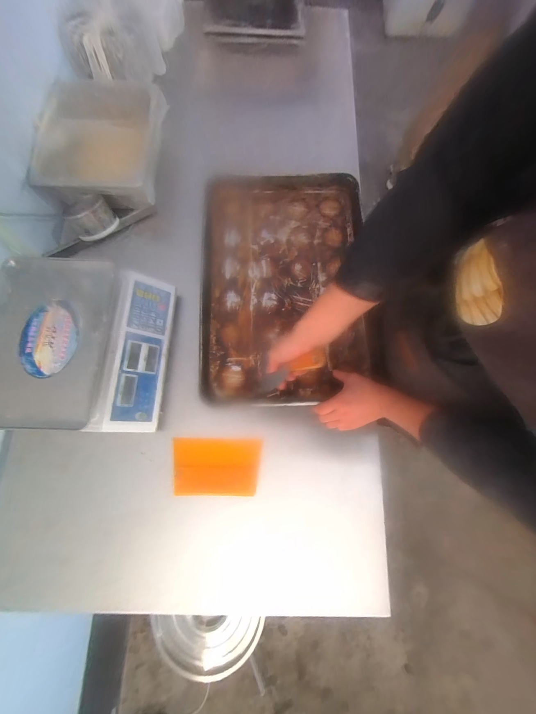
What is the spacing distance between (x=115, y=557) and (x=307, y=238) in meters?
0.849

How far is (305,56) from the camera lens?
907 millimetres

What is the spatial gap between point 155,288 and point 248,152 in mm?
1038

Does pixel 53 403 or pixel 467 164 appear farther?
pixel 53 403

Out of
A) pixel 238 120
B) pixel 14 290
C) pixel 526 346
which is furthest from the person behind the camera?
pixel 238 120

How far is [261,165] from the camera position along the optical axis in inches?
50.95

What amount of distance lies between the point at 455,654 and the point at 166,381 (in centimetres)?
181.7

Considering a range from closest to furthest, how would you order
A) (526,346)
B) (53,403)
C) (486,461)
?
1. (526,346)
2. (486,461)
3. (53,403)

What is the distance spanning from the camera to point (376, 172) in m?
1.813

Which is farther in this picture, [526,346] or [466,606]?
[466,606]

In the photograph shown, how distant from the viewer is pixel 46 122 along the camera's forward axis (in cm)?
60.9

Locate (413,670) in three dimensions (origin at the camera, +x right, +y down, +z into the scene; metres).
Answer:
(0.639, 1.377, 1.104)

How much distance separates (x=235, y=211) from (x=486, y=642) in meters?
2.122

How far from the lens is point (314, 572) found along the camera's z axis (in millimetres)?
553

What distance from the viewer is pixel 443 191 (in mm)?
284

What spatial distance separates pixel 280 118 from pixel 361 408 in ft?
4.288

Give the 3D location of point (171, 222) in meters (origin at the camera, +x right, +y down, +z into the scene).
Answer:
(-0.276, -0.383, 0.718)

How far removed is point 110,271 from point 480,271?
0.591m

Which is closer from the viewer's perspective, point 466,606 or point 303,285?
point 303,285

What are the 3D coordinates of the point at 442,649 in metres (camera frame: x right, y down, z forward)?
(0.804, 1.347, 1.159)

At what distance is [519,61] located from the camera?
0.193 meters

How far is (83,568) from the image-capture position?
18.78 inches

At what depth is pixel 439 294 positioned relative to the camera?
344 millimetres
